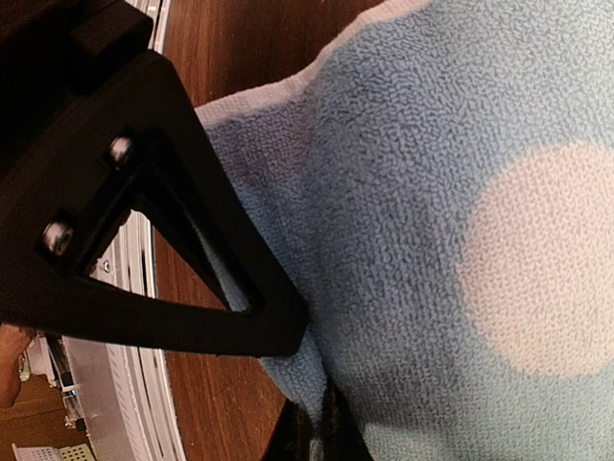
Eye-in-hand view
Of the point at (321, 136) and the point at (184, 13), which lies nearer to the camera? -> In this photo, of the point at (321, 136) and the point at (184, 13), the one closer to the camera is the point at (321, 136).
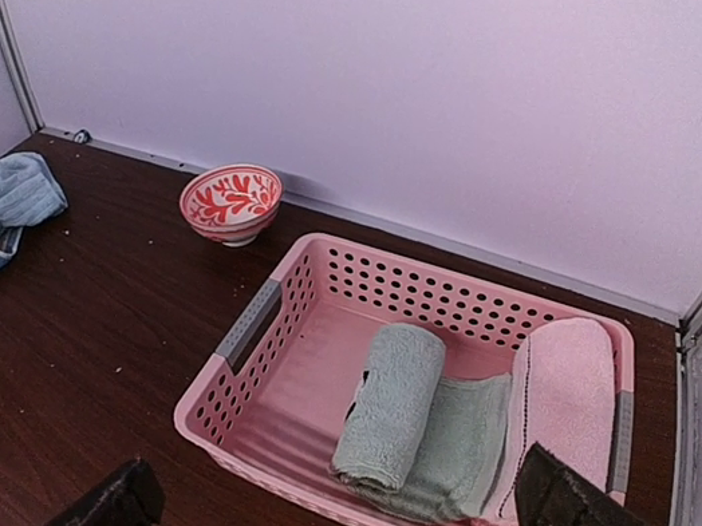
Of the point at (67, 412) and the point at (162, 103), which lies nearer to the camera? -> In this photo, of the point at (67, 412) and the point at (162, 103), the one closer to the camera is the point at (67, 412).
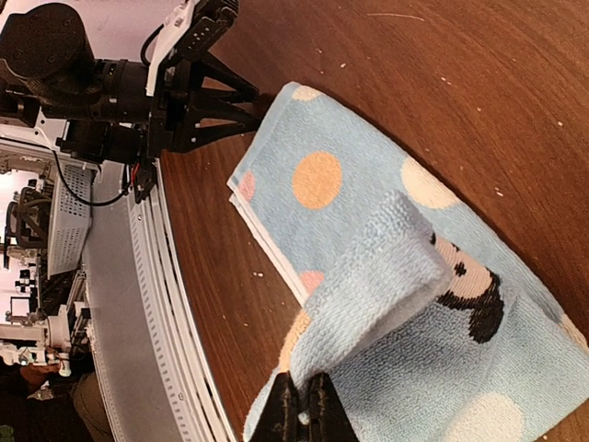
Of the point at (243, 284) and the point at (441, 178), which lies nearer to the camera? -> In this photo, of the point at (243, 284) and the point at (441, 178), the one closer to the camera is the point at (441, 178).
